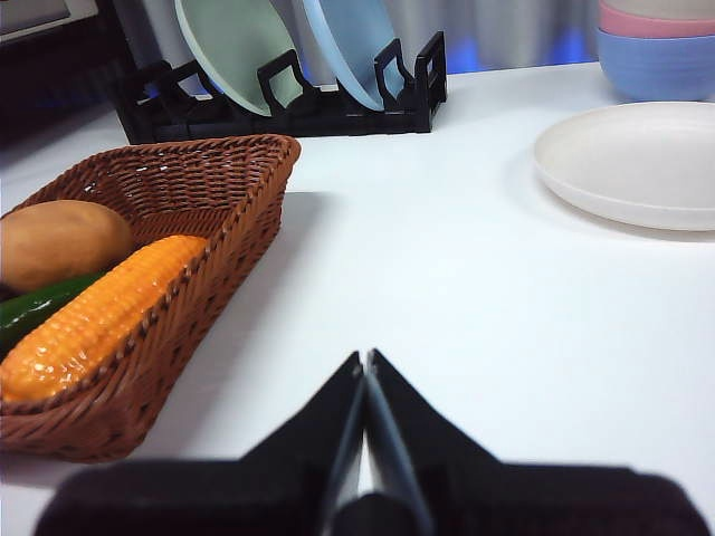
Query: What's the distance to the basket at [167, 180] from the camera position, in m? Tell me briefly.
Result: The camera sees the basket at [167, 180] at a depth of 0.450 meters.
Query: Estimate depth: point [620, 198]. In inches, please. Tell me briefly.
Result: Seen from the camera, point [620, 198] lies at a depth of 15.0 inches.
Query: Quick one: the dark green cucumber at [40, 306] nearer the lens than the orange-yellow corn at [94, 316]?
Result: no
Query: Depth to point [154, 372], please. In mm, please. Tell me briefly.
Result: Looking through the camera, point [154, 372] is about 253 millimeters away.
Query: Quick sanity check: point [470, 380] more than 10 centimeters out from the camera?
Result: yes
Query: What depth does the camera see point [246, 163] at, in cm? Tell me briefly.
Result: Point [246, 163] sits 43.0 centimeters from the camera.
